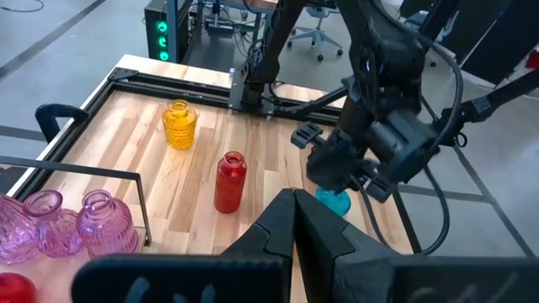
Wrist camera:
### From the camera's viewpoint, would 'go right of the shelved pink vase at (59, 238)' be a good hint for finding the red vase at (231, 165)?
yes

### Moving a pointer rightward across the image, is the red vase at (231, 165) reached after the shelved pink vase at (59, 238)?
yes

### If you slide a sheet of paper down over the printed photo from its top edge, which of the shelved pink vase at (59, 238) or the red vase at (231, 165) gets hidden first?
the red vase

